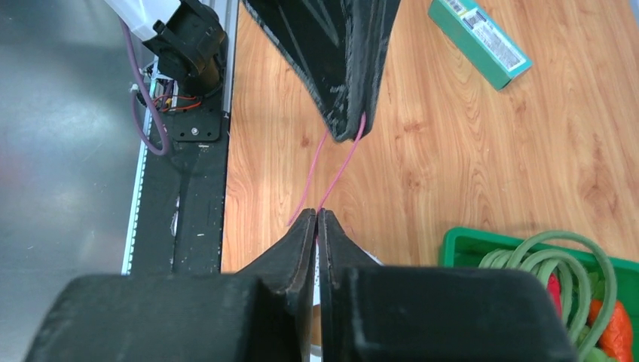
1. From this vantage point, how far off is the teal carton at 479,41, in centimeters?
approx. 50.6cm
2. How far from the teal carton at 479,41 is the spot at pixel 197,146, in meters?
approx. 0.468m
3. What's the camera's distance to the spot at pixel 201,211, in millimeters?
approx. 457mm
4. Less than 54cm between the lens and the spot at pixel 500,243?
yes
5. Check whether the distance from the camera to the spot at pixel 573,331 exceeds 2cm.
yes
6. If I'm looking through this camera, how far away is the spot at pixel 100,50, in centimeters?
approx. 53.0cm
